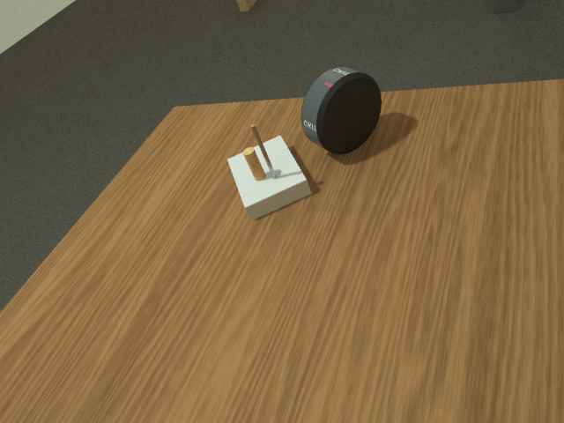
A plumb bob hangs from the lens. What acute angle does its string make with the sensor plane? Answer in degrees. 41
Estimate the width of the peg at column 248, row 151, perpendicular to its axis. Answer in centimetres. 1.2
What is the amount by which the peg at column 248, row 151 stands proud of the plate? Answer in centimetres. 3.5
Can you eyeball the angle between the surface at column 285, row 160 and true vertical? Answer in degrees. 90
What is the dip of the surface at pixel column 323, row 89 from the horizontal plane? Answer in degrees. 24
